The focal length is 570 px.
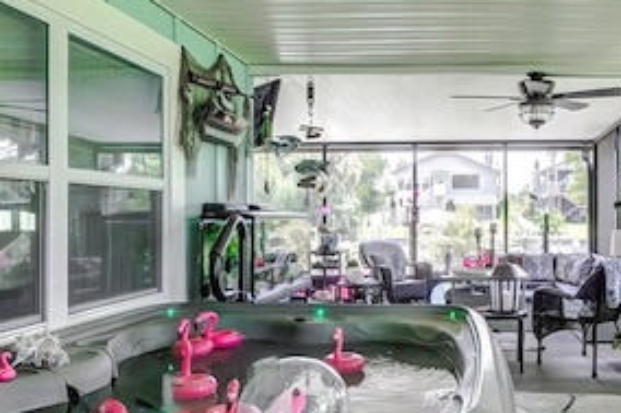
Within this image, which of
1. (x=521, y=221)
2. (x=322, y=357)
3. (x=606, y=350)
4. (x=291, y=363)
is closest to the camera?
(x=291, y=363)

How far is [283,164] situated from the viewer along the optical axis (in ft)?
26.5

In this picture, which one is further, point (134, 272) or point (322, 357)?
point (134, 272)

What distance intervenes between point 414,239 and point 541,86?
5.05 meters

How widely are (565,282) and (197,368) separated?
559cm

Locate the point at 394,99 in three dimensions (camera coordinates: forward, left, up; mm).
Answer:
(6346, -994, 1204)

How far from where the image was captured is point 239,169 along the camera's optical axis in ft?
16.0

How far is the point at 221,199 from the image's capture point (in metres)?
4.67

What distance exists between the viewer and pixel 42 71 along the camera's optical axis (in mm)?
2878

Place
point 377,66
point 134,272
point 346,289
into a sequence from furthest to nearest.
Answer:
1. point 346,289
2. point 377,66
3. point 134,272

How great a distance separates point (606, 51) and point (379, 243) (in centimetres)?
529

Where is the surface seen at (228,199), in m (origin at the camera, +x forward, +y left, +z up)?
(4.73, 0.57, 0.05)

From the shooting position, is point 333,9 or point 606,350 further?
point 606,350

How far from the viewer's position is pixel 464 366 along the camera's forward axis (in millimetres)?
2507

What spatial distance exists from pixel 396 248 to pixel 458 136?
6.68 feet

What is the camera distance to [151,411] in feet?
8.03

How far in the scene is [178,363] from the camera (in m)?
3.09

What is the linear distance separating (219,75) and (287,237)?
396 cm

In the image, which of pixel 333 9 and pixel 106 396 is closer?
pixel 106 396

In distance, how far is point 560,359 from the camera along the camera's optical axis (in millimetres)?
5297

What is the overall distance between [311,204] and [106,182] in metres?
5.11

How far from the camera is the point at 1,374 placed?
2.32 m

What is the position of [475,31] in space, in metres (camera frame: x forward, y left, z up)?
(3.71, -1.14, 1.19)
